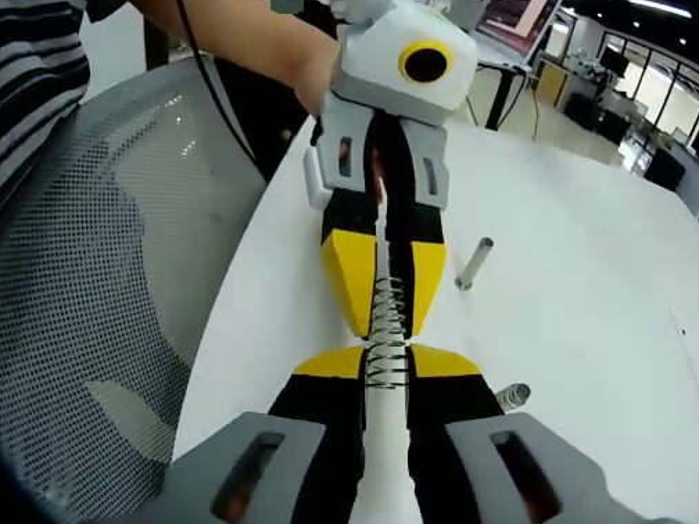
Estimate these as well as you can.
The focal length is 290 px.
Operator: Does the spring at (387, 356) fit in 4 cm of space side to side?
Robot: yes
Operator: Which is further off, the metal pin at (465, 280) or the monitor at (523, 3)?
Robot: the monitor
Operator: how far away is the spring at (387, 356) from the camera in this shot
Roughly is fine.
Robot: approx. 12 cm
